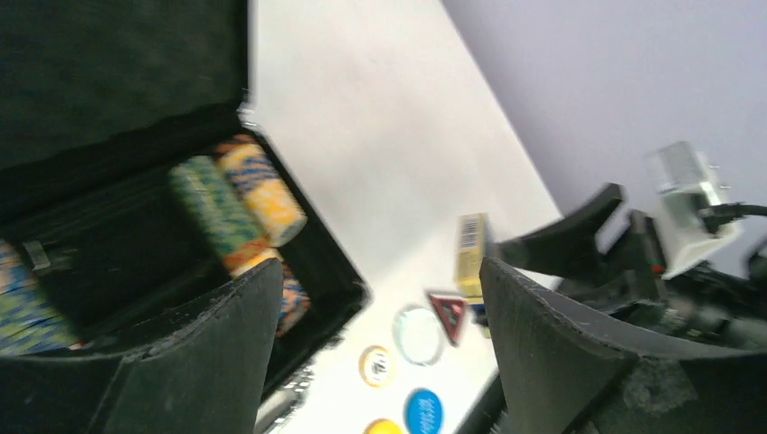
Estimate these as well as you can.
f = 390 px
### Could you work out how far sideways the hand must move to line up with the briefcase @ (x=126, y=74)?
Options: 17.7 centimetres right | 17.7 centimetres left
17.7 centimetres left

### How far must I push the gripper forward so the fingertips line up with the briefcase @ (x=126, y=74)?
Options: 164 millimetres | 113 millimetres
164 millimetres

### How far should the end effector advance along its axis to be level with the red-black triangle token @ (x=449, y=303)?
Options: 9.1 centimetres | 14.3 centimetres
14.3 centimetres

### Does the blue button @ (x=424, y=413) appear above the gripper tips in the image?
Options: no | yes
no

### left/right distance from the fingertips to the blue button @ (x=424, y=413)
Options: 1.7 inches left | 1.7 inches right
1.7 inches right

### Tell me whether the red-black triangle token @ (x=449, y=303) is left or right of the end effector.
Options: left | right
right

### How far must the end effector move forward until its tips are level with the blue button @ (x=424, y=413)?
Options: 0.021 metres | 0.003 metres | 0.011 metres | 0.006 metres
0.021 metres

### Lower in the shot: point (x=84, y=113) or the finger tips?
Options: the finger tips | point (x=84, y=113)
the finger tips

